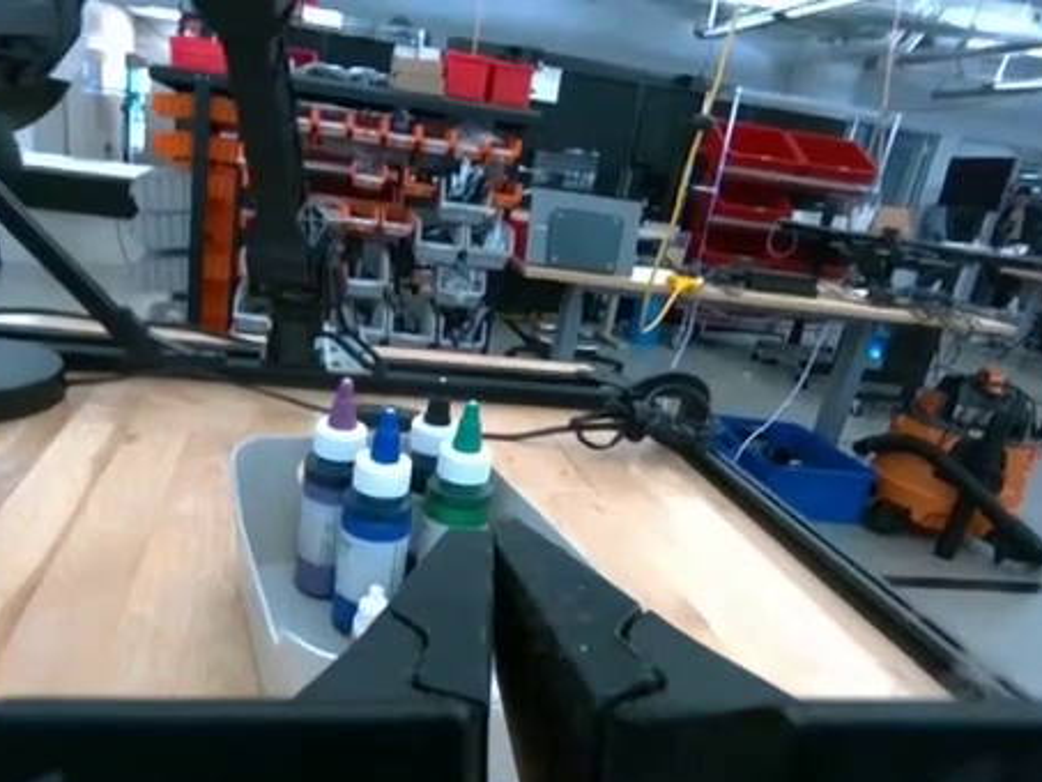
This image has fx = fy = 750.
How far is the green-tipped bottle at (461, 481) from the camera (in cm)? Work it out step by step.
Real size ≈ 3.1 cm
Edges: (432, 477), (491, 486)
Size in pixels = √((491 − 432)² + (486 − 477)²) = 60 px
Depth = focal length × real size / size in pixels = 750 × 3.1 / 60 = 38.8 cm
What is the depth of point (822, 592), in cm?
48.7
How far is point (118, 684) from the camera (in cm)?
33.1
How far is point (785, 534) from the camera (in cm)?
55.2
